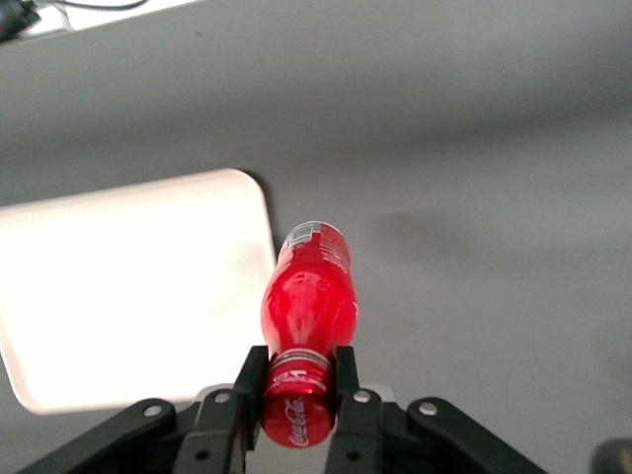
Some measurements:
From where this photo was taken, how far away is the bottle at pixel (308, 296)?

0.17 metres

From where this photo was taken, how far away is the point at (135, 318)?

0.46 metres

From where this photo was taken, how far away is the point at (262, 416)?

0.13 metres

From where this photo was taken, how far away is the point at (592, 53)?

0.37 metres

